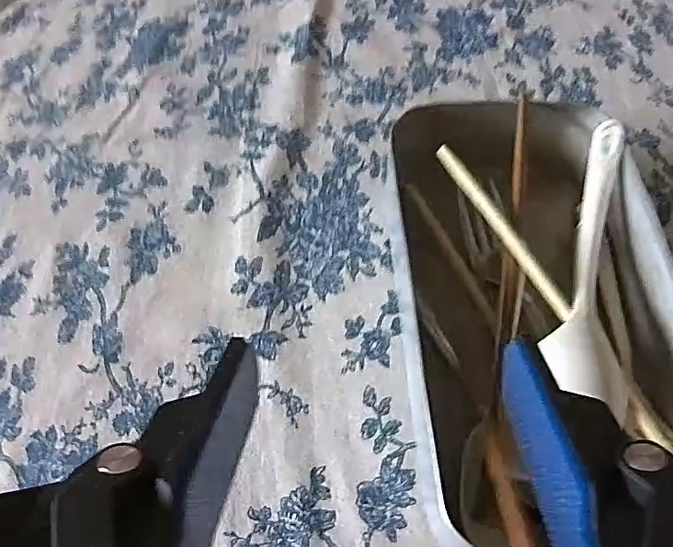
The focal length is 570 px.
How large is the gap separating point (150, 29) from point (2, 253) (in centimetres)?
20.7

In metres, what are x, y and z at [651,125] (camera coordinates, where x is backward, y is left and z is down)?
(-0.335, -0.216, -0.098)

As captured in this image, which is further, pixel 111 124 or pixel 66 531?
pixel 111 124

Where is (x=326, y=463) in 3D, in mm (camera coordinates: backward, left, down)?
(-240, 5, 84)

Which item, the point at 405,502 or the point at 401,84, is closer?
the point at 405,502

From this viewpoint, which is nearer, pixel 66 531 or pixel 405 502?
pixel 66 531

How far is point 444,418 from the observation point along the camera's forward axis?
0.808 ft

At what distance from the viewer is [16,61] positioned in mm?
380

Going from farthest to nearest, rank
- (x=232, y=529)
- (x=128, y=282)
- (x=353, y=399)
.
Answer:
(x=128, y=282), (x=353, y=399), (x=232, y=529)

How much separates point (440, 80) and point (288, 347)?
0.677 ft

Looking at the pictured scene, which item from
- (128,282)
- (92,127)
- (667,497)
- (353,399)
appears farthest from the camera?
(92,127)

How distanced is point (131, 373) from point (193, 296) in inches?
2.00

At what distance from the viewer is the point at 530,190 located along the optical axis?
0.994 ft

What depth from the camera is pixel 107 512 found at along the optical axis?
0.242 feet

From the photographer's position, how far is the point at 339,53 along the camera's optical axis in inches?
14.52

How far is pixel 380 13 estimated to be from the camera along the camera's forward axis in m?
0.392

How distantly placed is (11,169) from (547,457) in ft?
1.168

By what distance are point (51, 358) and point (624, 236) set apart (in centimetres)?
30.1

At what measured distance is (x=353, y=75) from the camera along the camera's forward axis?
1.171 feet

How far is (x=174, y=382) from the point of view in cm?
25.9

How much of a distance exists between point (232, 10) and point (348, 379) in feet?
0.981

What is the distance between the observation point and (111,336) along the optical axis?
0.270 m

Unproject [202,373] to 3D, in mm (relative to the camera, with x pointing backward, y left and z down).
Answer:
(-262, 64, 48)
